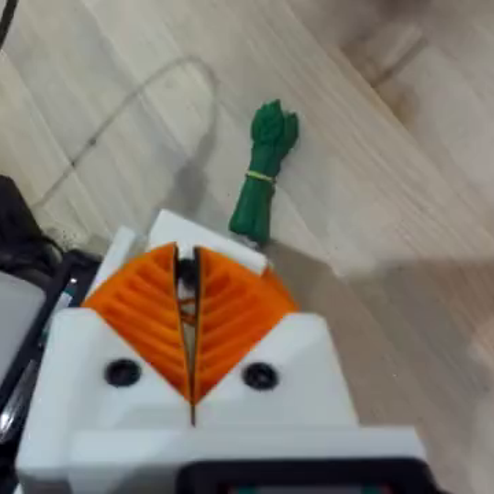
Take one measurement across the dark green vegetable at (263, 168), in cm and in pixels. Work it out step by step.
Physical size ~ 9.6 cm
Opposite edges: (244, 237), (281, 106)
Size in the image = sqrt((281 - 244)**2 + (237 - 106)**2) = 136 px
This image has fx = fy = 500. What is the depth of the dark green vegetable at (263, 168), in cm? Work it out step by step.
Depth = focal length * physical size / size in the image = 500 * 9.6 / 136 = 35.3 cm
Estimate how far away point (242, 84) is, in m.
0.392
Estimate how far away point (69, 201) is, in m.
0.445
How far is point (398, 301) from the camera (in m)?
0.342
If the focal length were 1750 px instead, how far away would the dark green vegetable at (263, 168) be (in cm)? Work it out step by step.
Depth = focal length * physical size / size in the image = 1750 * 9.6 / 136 = 123.5 cm
